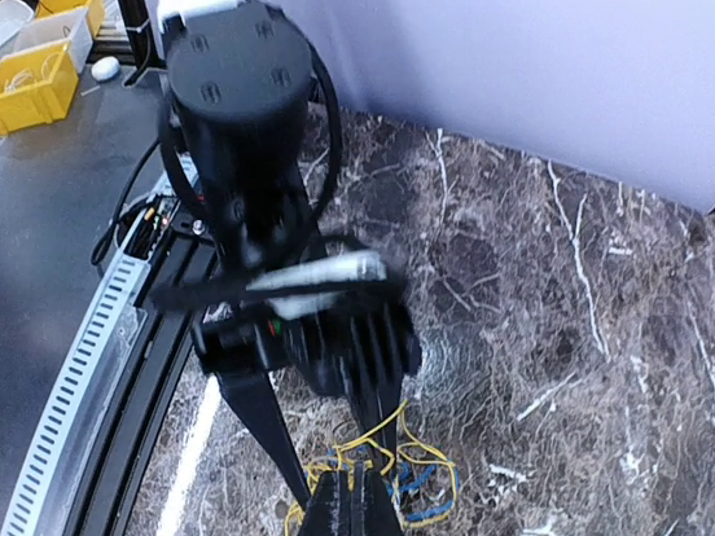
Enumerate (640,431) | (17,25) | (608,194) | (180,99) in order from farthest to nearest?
1. (17,25)
2. (608,194)
3. (640,431)
4. (180,99)

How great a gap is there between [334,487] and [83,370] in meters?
0.40

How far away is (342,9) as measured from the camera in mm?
494

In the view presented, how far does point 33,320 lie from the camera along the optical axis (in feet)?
1.29

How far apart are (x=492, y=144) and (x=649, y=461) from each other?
1.465 feet

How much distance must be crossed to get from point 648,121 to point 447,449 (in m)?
0.52

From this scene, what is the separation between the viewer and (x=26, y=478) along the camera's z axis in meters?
0.31

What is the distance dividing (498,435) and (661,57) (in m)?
0.50

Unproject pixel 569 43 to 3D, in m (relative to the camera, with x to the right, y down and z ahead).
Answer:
(0.267, -0.280, 0.465)

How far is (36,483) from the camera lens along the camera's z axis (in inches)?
12.20

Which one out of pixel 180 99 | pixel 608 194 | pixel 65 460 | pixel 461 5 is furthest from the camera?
pixel 608 194

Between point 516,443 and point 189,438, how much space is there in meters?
0.30

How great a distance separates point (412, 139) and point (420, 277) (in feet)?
0.69

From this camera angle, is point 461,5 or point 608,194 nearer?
point 461,5

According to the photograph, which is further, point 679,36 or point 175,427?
point 679,36

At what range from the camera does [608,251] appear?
1.645 ft

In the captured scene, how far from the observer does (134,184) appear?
0.50m

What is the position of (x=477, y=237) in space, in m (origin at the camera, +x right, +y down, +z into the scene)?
(0.137, -0.034, 0.494)

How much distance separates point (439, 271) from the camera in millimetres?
468

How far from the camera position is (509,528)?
0.34 m

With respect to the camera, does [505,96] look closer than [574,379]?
No

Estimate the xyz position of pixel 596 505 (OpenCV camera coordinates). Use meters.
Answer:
(0.233, 0.230, 0.346)

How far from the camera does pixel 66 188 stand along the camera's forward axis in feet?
1.59
